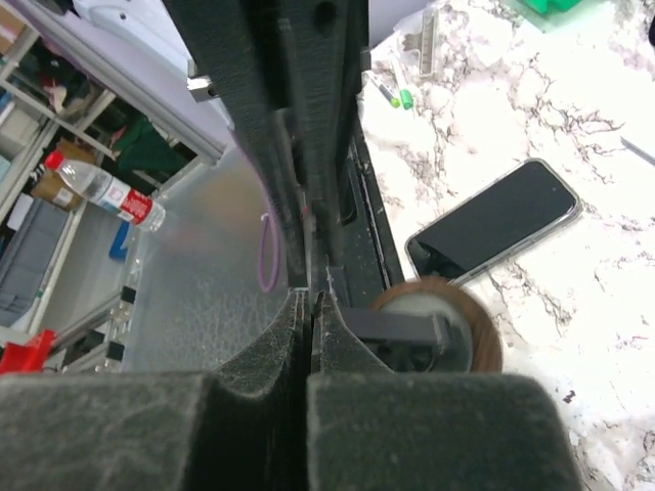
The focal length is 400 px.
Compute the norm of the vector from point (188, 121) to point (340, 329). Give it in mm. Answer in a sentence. Point (340, 329) lies at a distance from point (188, 121) of about 756 mm.
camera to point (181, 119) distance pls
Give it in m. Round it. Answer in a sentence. The camera sees point (181, 119) at a depth of 0.75 m.
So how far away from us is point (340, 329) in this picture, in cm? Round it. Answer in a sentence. Point (340, 329) sits 10 cm from the camera.
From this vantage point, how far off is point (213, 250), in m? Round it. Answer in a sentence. From the viewpoint of this photo, point (213, 250) is 0.67 m away.
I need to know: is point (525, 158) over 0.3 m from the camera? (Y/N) Y.
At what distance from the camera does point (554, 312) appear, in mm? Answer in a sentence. The camera sees point (554, 312) at a depth of 305 mm.
